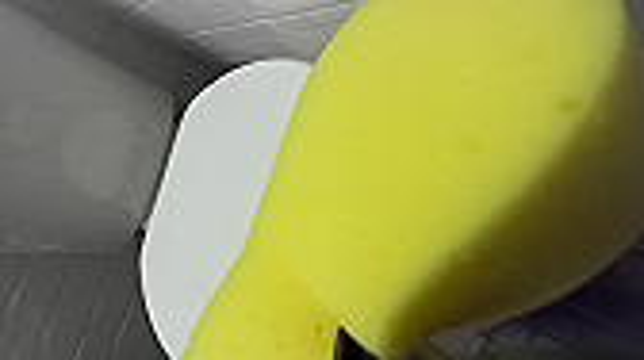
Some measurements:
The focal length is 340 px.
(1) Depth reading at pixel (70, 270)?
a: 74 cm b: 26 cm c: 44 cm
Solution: a
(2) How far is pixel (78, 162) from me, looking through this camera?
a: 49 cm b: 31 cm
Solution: a
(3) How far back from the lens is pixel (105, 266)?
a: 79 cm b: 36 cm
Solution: a
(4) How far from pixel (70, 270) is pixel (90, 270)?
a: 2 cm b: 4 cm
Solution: b
